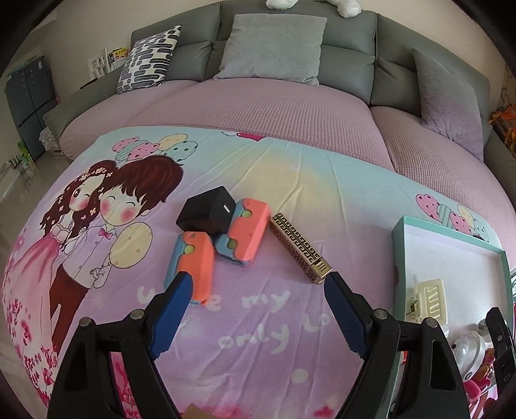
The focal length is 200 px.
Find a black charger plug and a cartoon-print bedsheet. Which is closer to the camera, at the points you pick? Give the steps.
Black charger plug: pixel (206, 211), depth ≈ 17.5 cm
Cartoon-print bedsheet: pixel (258, 180), depth ≈ 25.5 cm
Depths: 17.5 < 25.5
Closer: black charger plug
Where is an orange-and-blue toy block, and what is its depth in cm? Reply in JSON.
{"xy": [193, 266], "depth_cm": 17.0}
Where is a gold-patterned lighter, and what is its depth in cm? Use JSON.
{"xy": [300, 247], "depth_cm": 18.0}
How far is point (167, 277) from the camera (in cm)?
16.8
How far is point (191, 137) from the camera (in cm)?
32.9
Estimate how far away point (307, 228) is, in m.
0.21
